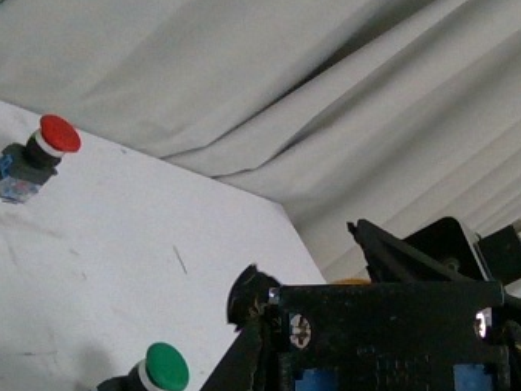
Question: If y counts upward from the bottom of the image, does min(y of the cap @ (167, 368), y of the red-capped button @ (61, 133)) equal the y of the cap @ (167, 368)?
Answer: yes

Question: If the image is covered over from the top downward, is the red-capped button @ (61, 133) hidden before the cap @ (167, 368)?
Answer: yes

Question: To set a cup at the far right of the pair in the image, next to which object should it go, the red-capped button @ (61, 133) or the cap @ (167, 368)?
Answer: the cap

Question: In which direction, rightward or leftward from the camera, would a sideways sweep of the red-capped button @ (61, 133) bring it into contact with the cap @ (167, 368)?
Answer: rightward

